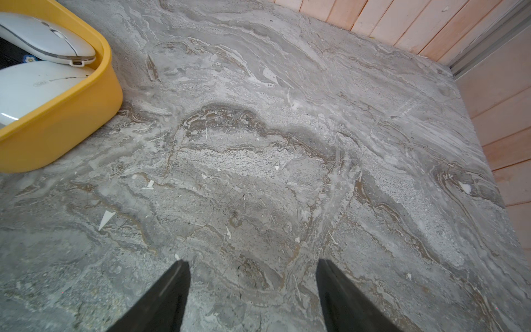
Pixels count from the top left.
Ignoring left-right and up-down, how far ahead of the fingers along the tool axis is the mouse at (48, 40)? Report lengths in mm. 151 mm.
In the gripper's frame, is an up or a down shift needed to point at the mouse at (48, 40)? Up.
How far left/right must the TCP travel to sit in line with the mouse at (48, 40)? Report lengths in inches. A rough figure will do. Left: 8 in.
